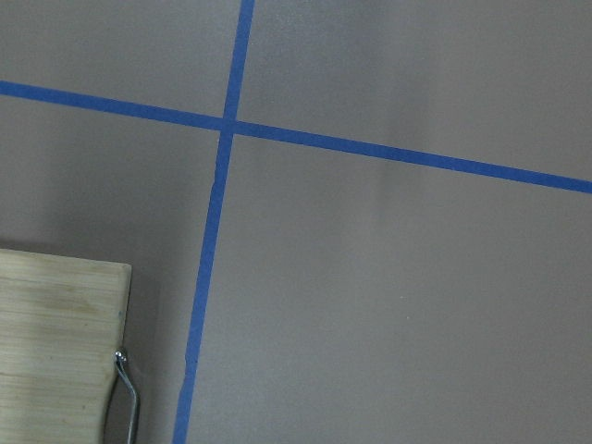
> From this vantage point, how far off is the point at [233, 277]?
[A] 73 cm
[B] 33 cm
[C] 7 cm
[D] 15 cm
B
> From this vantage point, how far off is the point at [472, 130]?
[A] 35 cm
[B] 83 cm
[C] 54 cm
A
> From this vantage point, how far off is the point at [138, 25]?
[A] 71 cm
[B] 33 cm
B
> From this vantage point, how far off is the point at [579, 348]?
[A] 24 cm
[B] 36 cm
B
